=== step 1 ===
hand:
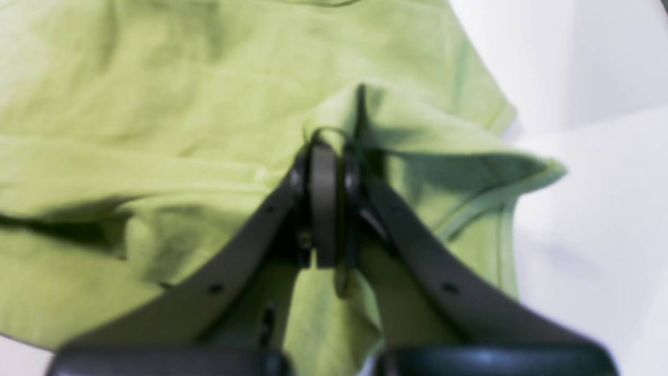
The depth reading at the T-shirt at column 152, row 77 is 6.9in.
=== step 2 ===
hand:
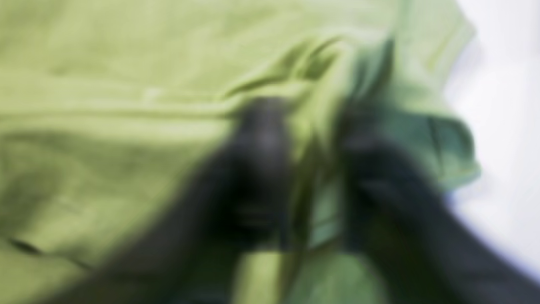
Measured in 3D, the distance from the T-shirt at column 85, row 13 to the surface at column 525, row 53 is 8.7in.
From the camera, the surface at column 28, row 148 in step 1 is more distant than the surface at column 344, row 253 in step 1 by 1.6in.
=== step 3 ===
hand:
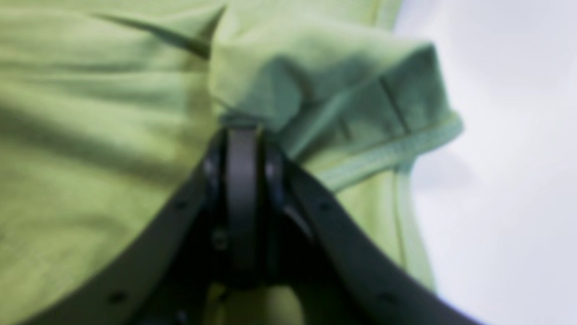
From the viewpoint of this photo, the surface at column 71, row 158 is 4.6in away.
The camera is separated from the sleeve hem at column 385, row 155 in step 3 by 4.9in.
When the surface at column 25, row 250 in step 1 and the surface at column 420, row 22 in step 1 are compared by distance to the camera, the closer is the surface at column 25, row 250 in step 1.
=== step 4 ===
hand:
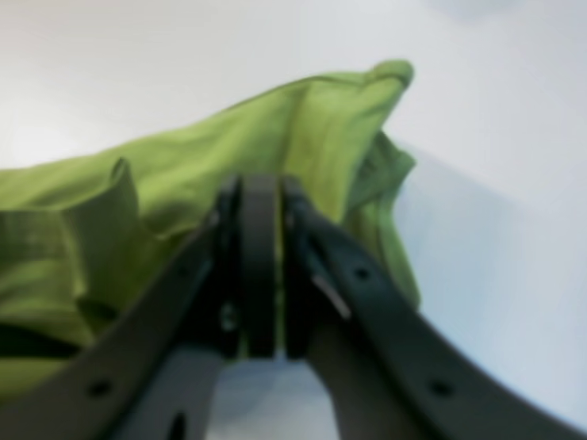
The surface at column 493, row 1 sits 10.0in from the camera.
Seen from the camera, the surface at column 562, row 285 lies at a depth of 7.6in.
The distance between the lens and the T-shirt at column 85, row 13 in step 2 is 6.5in.
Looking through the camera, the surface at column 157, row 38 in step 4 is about 9.5in away.
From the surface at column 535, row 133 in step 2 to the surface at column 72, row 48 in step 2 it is 8.8in.
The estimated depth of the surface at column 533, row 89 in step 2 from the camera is 7.2in.
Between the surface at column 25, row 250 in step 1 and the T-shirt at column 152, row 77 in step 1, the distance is 4.3in.
